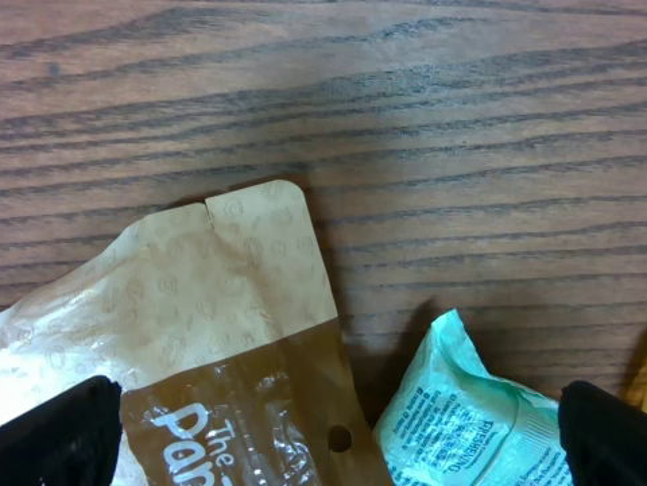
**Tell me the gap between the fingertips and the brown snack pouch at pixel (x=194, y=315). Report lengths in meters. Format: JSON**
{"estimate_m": 0.048}

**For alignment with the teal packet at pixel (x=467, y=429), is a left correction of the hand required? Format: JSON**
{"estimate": false}

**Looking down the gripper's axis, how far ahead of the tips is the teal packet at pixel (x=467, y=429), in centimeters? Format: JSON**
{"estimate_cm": 1.7}

